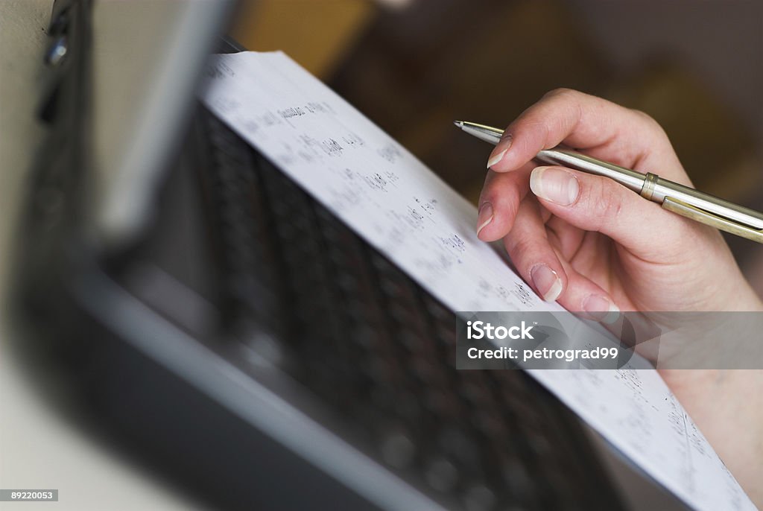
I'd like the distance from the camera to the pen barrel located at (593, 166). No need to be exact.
around 0.38 m
